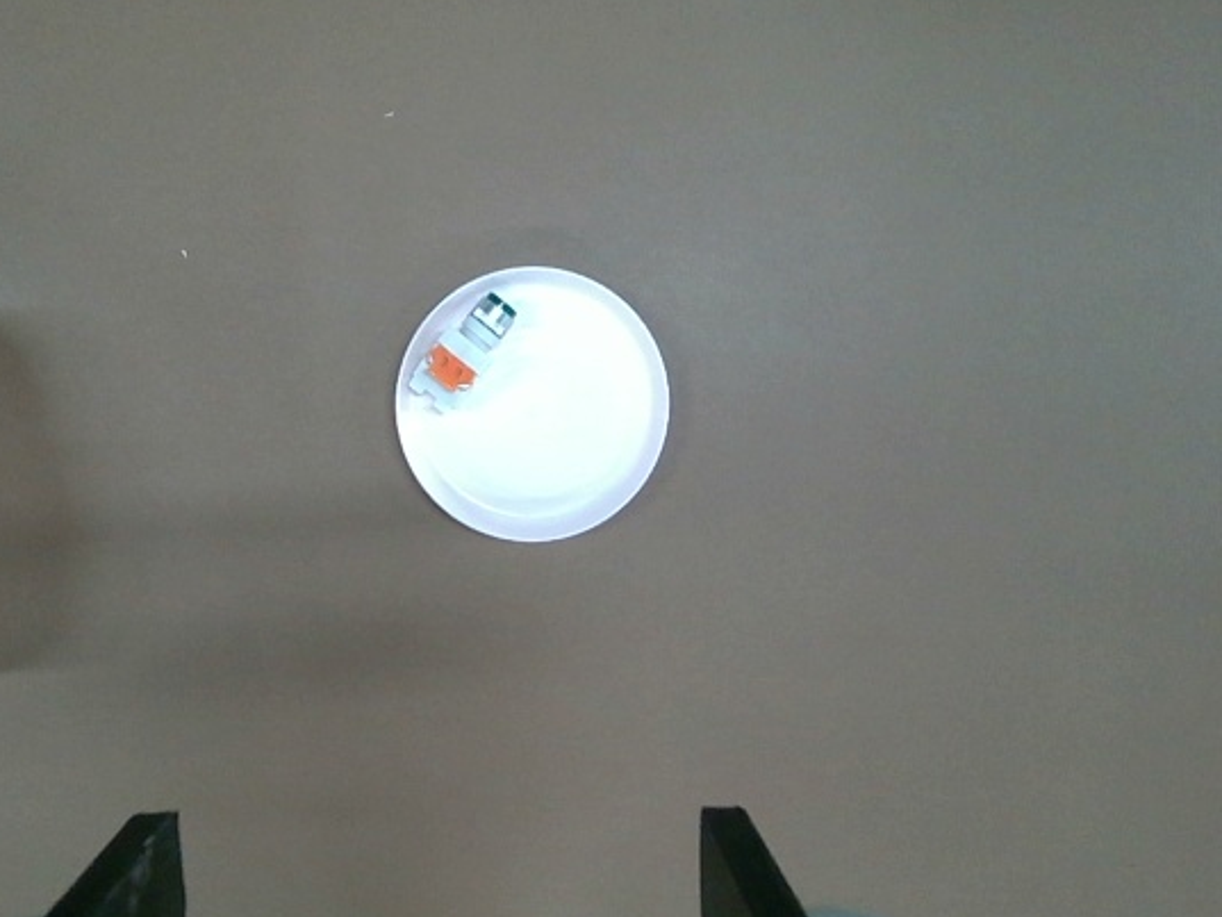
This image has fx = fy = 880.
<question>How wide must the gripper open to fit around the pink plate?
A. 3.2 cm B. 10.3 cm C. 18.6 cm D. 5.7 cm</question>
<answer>C</answer>
